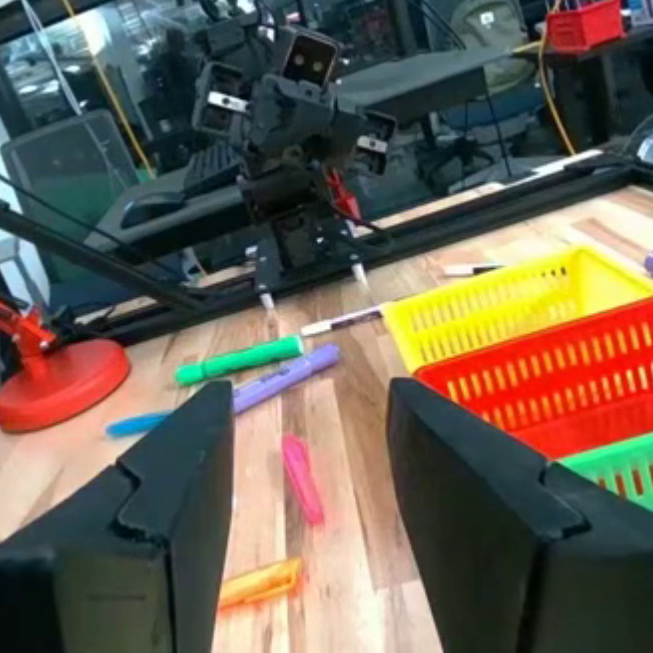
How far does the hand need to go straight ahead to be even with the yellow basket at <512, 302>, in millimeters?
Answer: Approx. 343 millimeters
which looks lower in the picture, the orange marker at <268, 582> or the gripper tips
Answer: The orange marker at <268, 582>
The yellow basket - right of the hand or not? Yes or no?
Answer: Yes
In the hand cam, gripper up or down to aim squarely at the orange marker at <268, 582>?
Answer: Down
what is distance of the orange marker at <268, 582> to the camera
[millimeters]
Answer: Approx. 336 millimeters
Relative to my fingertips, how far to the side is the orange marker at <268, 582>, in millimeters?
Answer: Left 4 millimeters
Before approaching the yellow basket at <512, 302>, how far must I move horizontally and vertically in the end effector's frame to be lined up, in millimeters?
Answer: Right 177 millimeters, down 116 millimeters
